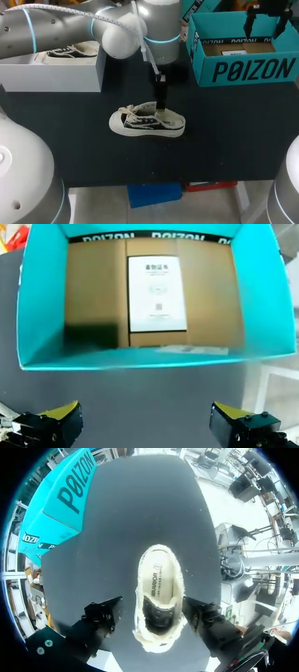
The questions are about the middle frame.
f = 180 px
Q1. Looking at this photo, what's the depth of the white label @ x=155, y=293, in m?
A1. ~0.347 metres

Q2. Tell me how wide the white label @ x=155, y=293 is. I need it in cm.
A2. ~11.0 centimetres

